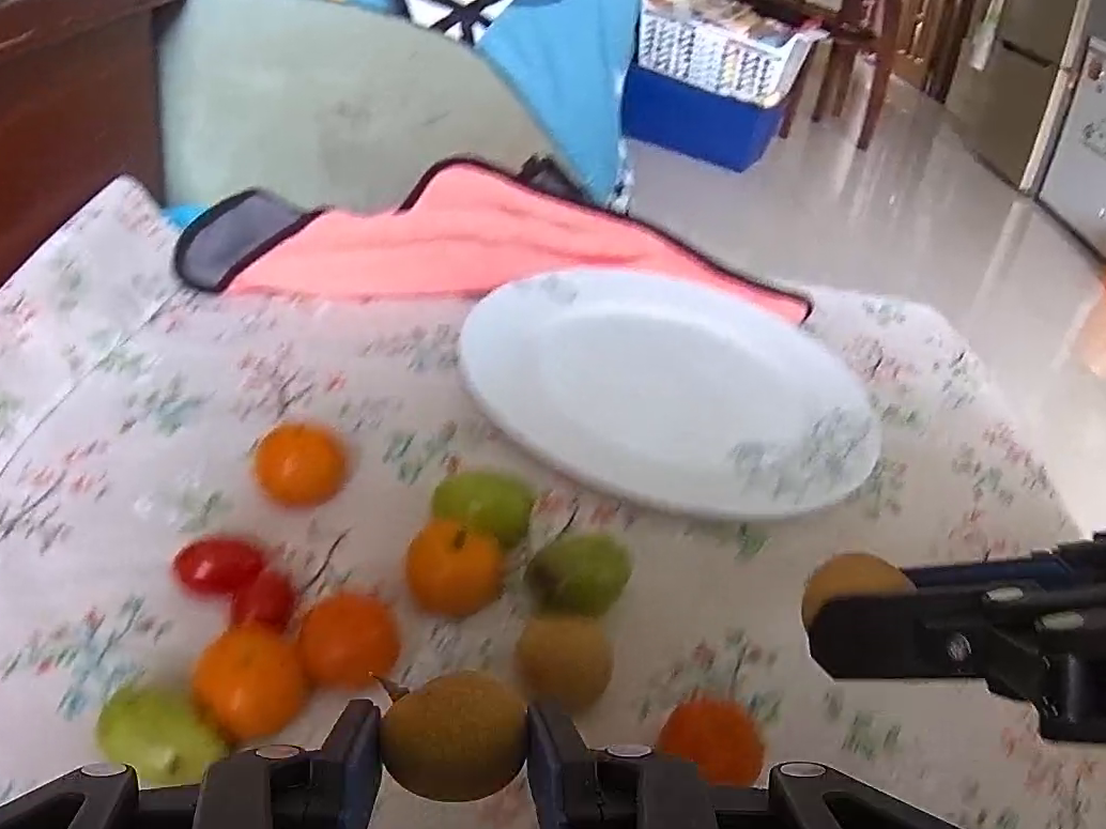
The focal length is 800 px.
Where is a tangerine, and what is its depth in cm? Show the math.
Location: (301, 459)
Edges: (254, 464), (348, 464)
Apparent size = 348 - 254 = 94 px
Actual size ≈ 3.4 cm
Depth = focal length × actual size / apparent size = 800 × 3.4 / 94 = 28.9 cm
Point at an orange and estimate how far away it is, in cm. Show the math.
Location: (349, 633)
Edges: (297, 651), (396, 628)
Apparent size = √((396 - 297)² + (651 - 628)²) = 102 px
Actual size ≈ 3.0 cm
Depth = focal length × actual size / apparent size = 800 × 3.0 / 102 = 23.5 cm
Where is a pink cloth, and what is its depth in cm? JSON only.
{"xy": [473, 232], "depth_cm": 42.4}
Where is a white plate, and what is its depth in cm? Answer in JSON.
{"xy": [663, 392], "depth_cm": 36.5}
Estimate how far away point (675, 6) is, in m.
1.489
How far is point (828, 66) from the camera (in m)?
2.283
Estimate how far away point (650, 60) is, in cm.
162.8
